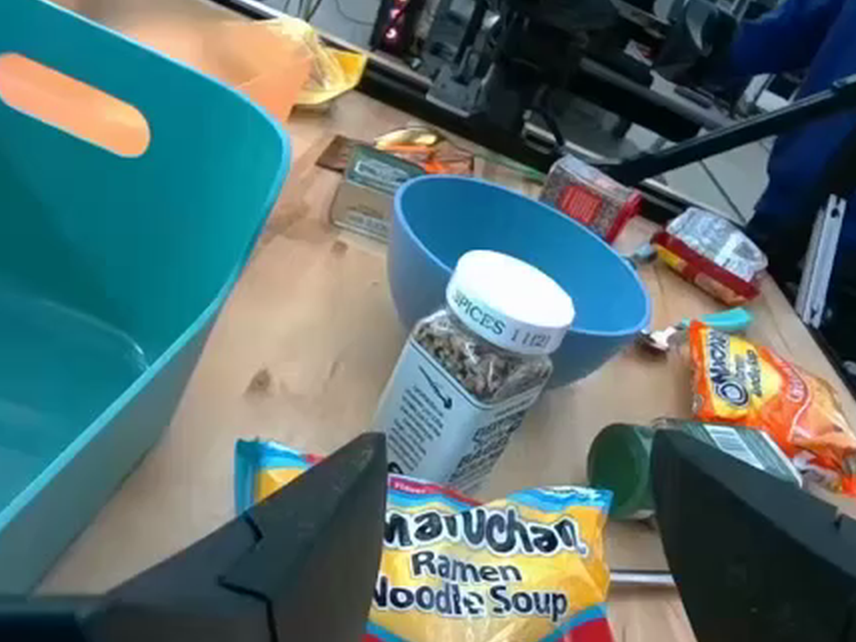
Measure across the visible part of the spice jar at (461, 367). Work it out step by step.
Real span ≈ 5.0 cm
Edges: (410, 335), (527, 409)
Span in the image = √((527 − 410)² + (409 − 335)²) = 138 px
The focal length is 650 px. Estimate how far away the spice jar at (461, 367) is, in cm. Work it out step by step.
Depth = focal length × real span ÷ span in the image = 650 × 5.0 ÷ 138 = 23.6 cm
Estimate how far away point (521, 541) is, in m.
0.206
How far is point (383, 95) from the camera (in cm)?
69.1
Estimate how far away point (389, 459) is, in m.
0.254
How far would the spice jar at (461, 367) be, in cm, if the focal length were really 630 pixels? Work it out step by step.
Depth = focal length × real span ÷ span in the image = 630 × 5.0 ÷ 138 = 22.8 cm
